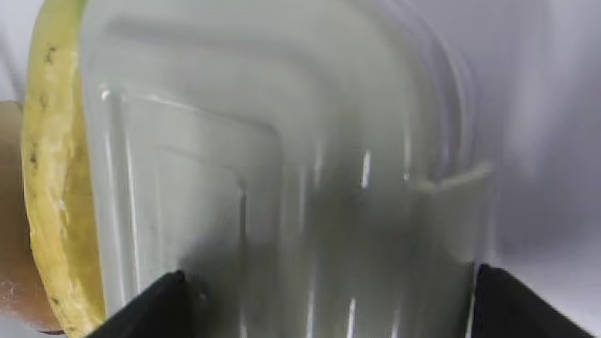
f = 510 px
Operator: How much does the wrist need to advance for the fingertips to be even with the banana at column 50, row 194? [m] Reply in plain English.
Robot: The banana at column 50, row 194 lies ahead of the gripper tips, along the gripper axis, by 0.099 metres.
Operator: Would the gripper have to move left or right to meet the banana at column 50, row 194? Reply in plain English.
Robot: The lateral correction needed for the banana at column 50, row 194 is to the left.
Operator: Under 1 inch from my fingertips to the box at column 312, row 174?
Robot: no
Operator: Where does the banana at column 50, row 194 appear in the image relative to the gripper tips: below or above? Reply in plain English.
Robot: The banana at column 50, row 194 appears above the gripper tips in the image.
